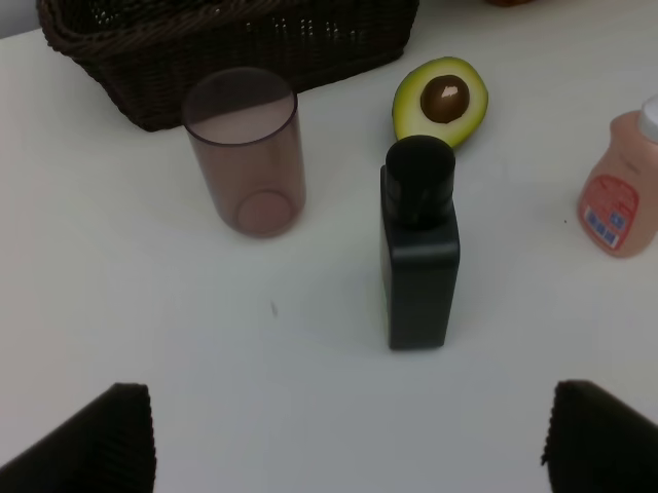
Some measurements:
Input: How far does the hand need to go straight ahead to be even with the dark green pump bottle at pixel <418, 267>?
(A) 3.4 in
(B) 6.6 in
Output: (B)
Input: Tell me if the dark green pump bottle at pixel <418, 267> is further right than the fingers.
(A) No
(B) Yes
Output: (B)
